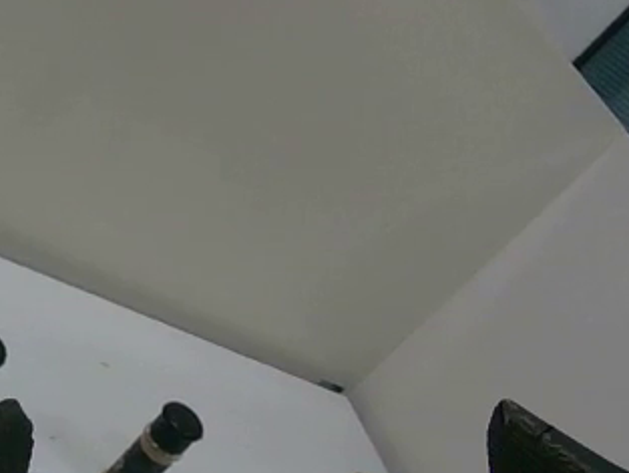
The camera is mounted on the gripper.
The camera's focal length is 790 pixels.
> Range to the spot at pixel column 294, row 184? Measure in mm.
947 millimeters
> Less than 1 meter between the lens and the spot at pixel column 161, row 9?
yes
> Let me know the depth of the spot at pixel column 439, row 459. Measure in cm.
108.9 centimeters
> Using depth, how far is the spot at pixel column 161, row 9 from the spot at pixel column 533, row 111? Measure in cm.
49.4 centimeters
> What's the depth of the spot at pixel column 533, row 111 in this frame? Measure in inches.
40.1 inches
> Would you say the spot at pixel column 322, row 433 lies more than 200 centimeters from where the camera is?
no
